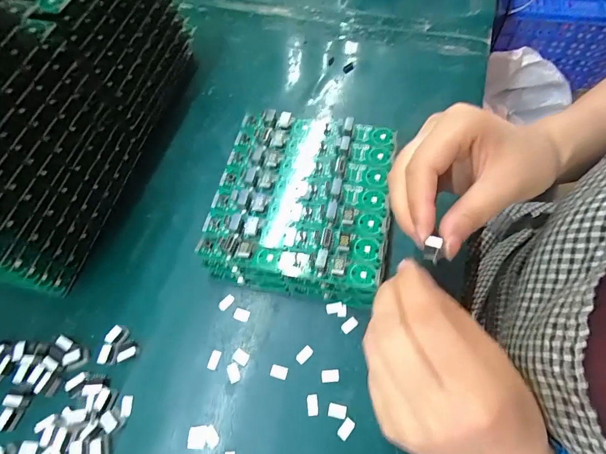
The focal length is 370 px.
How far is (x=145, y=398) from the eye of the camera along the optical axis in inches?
10.15

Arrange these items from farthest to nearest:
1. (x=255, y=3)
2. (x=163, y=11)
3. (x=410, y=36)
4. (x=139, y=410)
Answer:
(x=255, y=3) > (x=410, y=36) > (x=163, y=11) > (x=139, y=410)

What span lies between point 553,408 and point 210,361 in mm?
209

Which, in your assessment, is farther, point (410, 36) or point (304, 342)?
point (410, 36)

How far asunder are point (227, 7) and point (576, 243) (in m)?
0.45

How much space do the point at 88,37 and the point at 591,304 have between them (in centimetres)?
36.4

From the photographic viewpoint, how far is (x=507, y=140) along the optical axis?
208 millimetres

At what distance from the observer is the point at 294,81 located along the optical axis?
396 mm

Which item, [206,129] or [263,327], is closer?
[263,327]

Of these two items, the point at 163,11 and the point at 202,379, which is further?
the point at 163,11

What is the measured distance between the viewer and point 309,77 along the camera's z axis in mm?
397

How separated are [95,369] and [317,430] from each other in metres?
0.17

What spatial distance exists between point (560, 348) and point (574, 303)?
2.3 cm

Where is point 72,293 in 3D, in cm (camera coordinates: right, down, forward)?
(-18.7, 5.3, 29.8)

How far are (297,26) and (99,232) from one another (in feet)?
1.04

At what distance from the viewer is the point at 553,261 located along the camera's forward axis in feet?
0.69

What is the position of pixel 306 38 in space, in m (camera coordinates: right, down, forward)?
(0.004, -0.215, 0.421)

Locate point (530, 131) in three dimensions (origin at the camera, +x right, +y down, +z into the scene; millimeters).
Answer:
(145, -61, 234)

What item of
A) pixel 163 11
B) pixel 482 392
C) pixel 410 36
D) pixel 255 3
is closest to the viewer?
pixel 482 392

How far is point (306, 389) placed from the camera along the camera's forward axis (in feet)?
0.84

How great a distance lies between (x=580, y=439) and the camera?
16.5 cm

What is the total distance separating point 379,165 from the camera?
0.998 ft

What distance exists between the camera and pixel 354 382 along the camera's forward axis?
0.834ft
